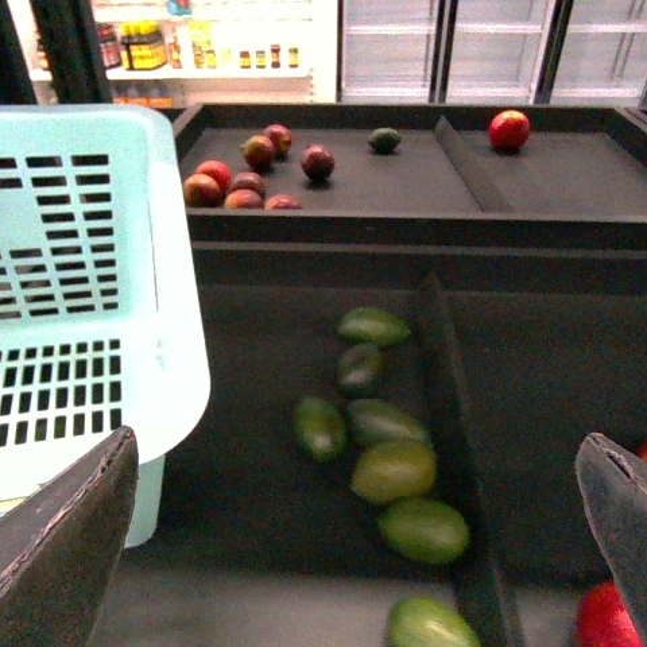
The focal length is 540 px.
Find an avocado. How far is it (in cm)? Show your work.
Position in the image: (423, 530)
Edge pixels: (381, 515), (468, 544)
Size in pixels = √((468 - 381)² + (544 - 515)²) = 92 px
True size ≈ 7.9 cm
Distance = focal length × true size / size in pixels = 540 × 7.9 / 92 = 46.4 cm
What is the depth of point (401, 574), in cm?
48.4
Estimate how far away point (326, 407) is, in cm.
58.2
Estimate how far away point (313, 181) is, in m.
1.056
